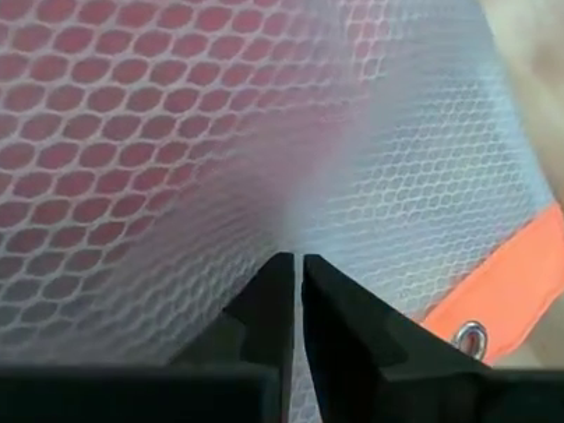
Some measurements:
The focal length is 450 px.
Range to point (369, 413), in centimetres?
6.2 cm
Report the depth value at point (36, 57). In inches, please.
3.4 in
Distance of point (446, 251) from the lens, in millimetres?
144 mm
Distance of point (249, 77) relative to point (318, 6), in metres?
0.028 m
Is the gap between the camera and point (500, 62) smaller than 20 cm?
Yes
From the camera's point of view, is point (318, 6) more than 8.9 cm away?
Yes
